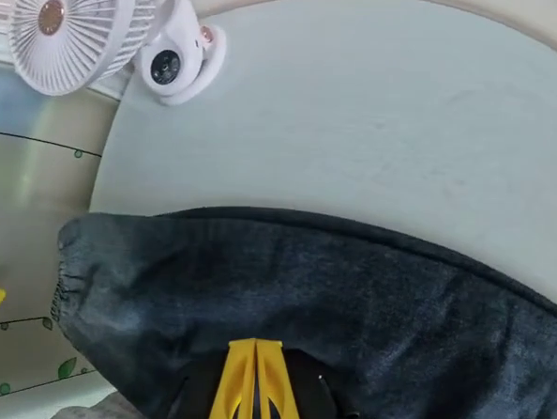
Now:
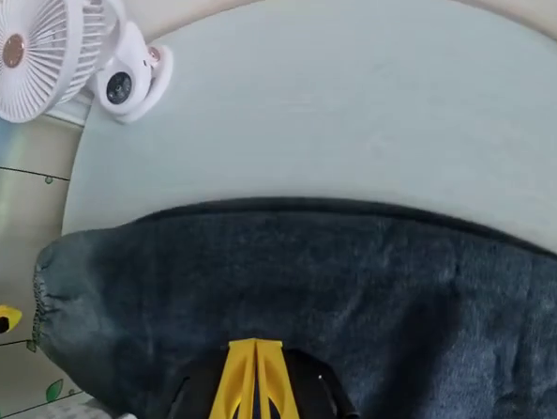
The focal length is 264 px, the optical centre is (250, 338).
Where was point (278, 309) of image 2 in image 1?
[327, 339]
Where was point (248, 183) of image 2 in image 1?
[310, 194]
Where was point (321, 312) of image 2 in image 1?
[370, 350]
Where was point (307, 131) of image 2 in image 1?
[381, 149]
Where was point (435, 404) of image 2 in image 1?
out of view
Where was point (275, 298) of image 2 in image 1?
[325, 327]
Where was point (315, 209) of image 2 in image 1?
[381, 240]
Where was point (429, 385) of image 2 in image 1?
out of view
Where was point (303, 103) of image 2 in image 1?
[380, 115]
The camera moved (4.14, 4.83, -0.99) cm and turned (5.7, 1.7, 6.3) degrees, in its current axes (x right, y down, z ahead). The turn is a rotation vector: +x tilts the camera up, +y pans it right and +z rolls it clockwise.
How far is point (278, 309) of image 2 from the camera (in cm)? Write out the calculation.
In image 1: (327, 339)
Lens distortion: small
Corrected for the turn = (327, 339) rotated by (-5.7, -1.7, -6.3) degrees = (320, 357)
Disparity in y = 357 - 309 = 48 px
Pixels from centre = 357 - 338 = 19 px
Depth = (focal length · move down - pixels from centre · move ahead) / disparity = (264 · 4.83 - 19 · (-0.99)) / 48 = (1275.12 - (-18.81)) / 48 = 1293.93 / 48 = 27.0 cm
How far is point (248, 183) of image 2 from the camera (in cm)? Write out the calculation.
In image 1: (310, 194)
Lens distortion: too large to triangulate
Depth by eye ≈ 27.8 cm
